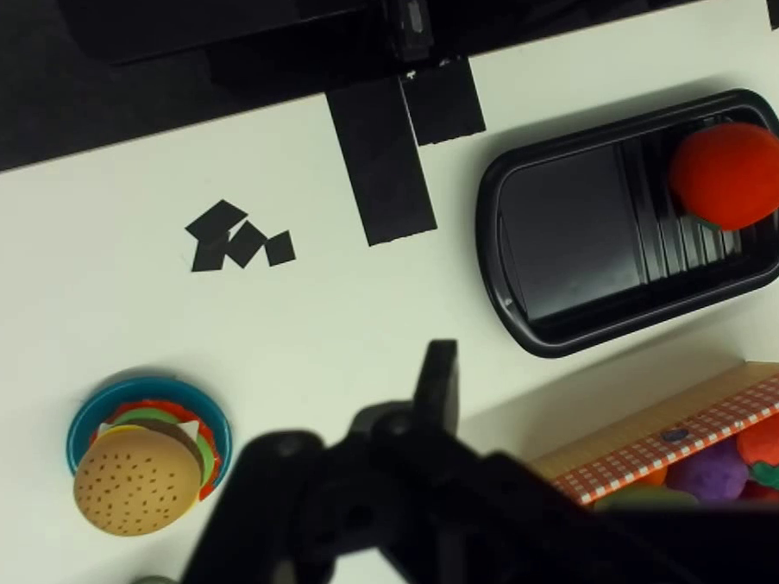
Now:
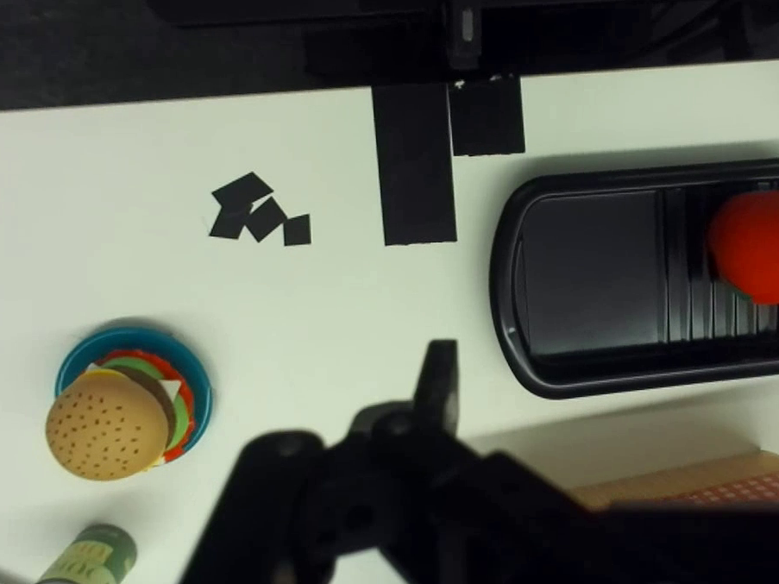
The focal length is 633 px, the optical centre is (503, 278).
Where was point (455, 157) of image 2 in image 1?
[420, 147]
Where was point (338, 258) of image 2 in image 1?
[325, 268]
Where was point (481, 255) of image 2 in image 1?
[465, 238]
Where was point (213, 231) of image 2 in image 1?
[195, 266]
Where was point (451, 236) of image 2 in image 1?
[431, 225]
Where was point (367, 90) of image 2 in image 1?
[321, 96]
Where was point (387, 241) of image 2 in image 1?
[370, 242]
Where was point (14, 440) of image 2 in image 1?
[34, 516]
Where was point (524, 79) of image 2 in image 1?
[471, 59]
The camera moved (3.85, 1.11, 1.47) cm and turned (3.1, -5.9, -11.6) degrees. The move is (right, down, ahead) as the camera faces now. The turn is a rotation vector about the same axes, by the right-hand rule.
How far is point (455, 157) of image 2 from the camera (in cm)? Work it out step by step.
In image 1: (420, 147)
Lens distortion: small
With the camera's turn undone = (420, 147) rotated by (-3.1, 5.9, 11.6) degrees = (510, 176)
Disparity in x = 510 − 455 = 55 px
Pixels from centre = 510 − 503 = 7 px
Depth = (focal length × move right − pixels from centre × move ahead) / disparity = (633 × 3.85 − 7 × 1.47) / 55 = (2437.05 − 10.29) / 55 = 2426.76 / 55 = 44.1 cm
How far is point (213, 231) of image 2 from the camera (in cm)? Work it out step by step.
In image 1: (195, 266)
Lens distortion: small
With the camera's turn undone = (195, 266) rotated by (-3.1, 5.9, 11.6) degrees = (277, 247)
Disparity in x = 277 − 213 = 64 px
Pixels from centre = 277 − 503 = -226 px
Depth = (focal length × move right − pixels from centre × move ahead) / disparity = (633 × 3.85 − (-226) × 1.47) / 64 = (2437.05 − (-332.22)) / 64 = 2769.27 / 64 = 43.3 cm
